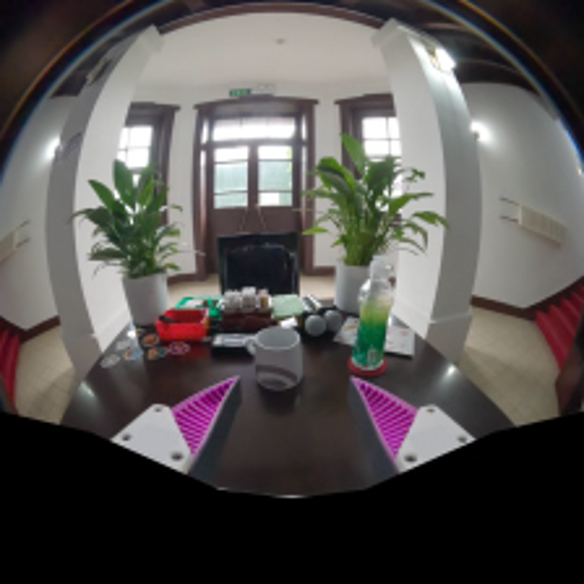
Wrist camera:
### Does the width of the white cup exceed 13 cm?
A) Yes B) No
B)

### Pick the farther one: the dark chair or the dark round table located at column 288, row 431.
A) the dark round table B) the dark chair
B)

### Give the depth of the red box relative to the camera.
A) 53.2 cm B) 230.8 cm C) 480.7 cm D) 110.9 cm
A)

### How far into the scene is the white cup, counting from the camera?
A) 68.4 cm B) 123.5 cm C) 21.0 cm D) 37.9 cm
D)

